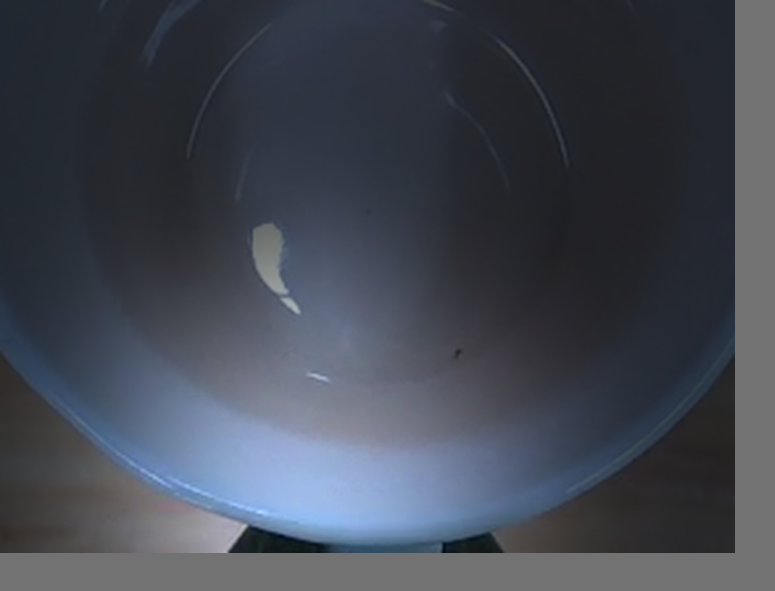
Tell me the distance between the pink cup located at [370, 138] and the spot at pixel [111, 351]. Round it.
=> 5 centimetres
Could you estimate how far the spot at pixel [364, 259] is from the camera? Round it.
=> 14 centimetres
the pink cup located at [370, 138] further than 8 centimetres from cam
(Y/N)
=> Y
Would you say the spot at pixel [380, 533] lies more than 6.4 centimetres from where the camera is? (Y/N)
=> Y
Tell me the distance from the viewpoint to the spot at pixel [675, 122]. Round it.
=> 12 centimetres
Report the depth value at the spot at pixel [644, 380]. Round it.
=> 10 centimetres
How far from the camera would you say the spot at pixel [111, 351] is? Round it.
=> 11 centimetres
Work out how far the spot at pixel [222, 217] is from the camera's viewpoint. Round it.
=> 14 centimetres
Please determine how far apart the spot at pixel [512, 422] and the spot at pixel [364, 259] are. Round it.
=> 4 centimetres
